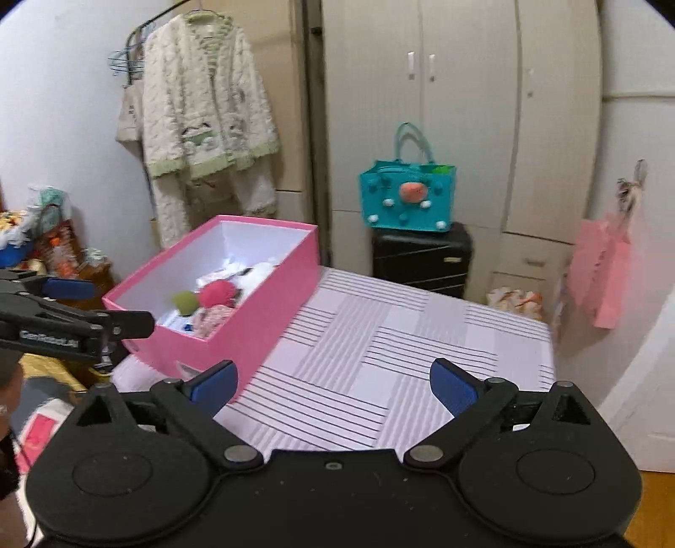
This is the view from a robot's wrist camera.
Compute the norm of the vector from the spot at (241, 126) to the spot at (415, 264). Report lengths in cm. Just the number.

85.0

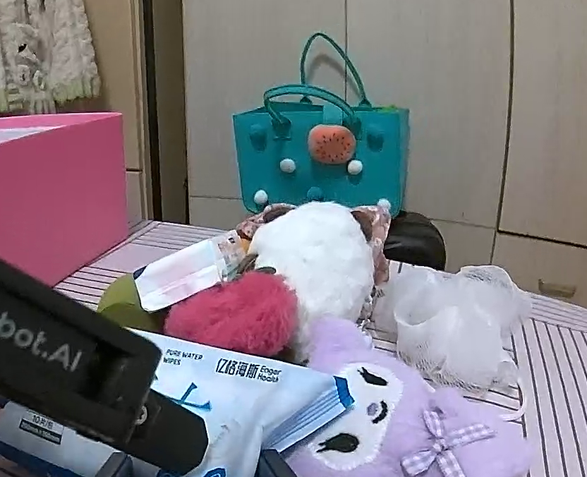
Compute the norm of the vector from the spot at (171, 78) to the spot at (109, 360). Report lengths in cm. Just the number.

122.2

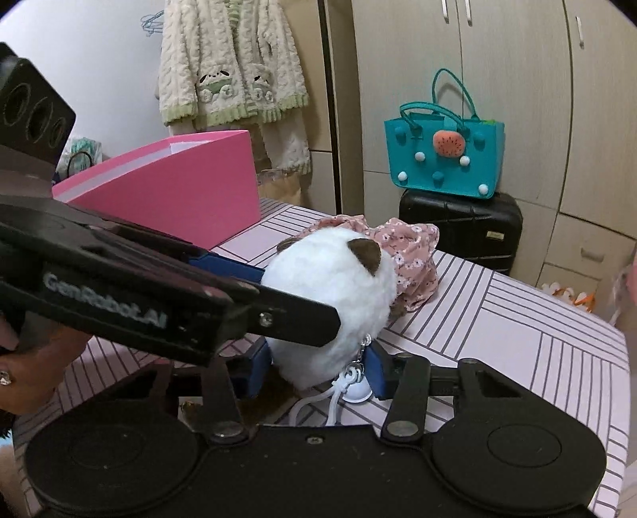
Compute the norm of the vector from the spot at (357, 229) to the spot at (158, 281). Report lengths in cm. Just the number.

16.1

